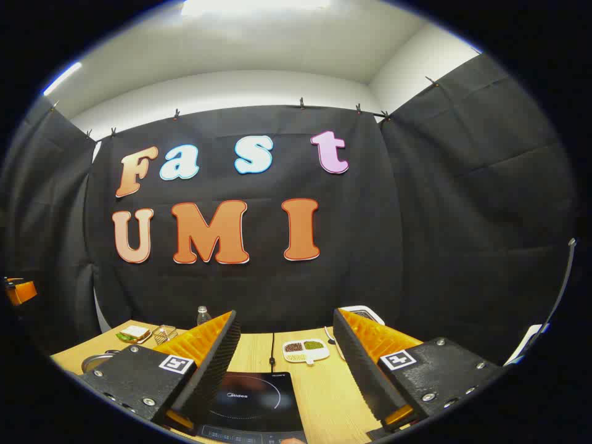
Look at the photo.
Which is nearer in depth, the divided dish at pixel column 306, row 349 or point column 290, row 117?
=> The divided dish at pixel column 306, row 349.
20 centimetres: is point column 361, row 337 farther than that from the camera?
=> no
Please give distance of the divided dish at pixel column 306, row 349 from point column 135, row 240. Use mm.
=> Somewhere around 993 millimetres.
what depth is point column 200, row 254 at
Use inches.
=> About 32.3 inches from the camera.
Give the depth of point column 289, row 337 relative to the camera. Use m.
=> That's 0.699 metres.
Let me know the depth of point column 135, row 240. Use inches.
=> It's roughly 30.3 inches from the lens.
